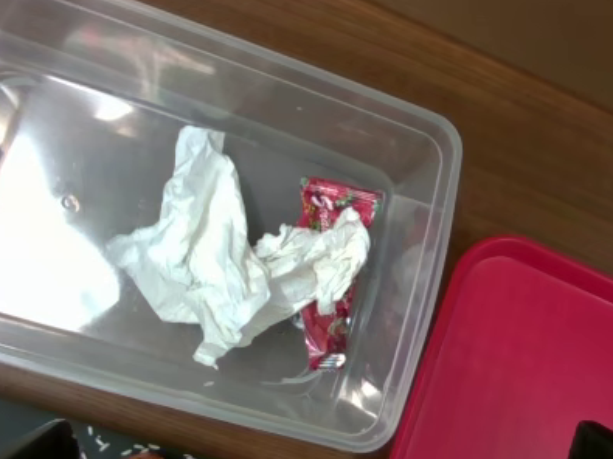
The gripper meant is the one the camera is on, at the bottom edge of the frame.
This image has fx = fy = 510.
Q1. What's the left-right separation from the fingertips to the crumpled white tissue at pixel (204, 253)? Answer in a sentence.
A1. The TCP must translate sideways to align with the crumpled white tissue at pixel (204, 253), by 3.0 inches left.

Q2. if the hand moves 4 inches straight ahead, does it still fall short of the crumpled white tissue at pixel (204, 253)
A2. yes

